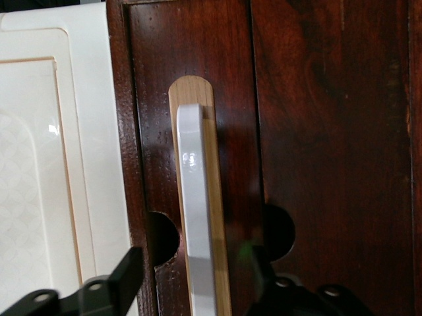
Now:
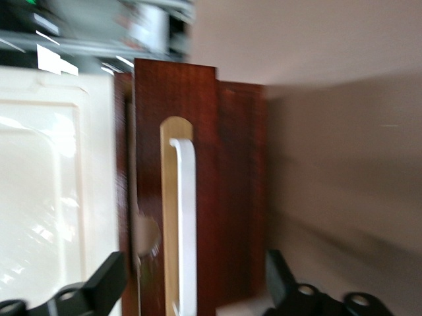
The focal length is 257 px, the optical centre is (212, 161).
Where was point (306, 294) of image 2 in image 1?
on the gripper
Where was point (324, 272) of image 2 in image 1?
out of view
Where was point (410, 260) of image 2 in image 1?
out of view
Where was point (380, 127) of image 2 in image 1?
out of view
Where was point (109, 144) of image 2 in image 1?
[111, 121]
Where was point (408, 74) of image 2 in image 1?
out of view
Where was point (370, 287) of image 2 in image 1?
out of view
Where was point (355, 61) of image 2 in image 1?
out of view
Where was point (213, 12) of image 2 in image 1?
out of view
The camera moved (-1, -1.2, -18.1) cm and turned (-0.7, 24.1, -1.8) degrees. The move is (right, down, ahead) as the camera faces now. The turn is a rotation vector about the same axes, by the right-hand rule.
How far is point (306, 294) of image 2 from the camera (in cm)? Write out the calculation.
In image 1: it moves with the camera, so can't triangulate
Depth ≈ 10.2 cm
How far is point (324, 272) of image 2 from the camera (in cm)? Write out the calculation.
In image 1: out of view, so can't triangulate
Depth ≈ 26.9 cm
